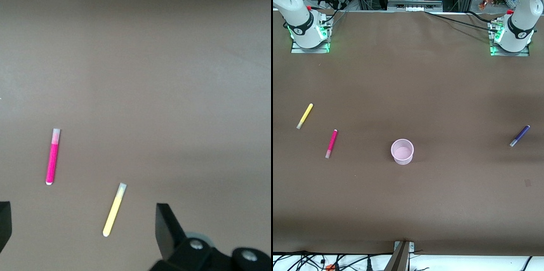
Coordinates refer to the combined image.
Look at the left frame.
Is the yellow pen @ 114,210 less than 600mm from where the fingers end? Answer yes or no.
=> yes
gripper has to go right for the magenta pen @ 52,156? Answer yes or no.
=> no
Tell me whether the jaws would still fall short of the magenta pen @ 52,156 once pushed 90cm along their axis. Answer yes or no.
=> no
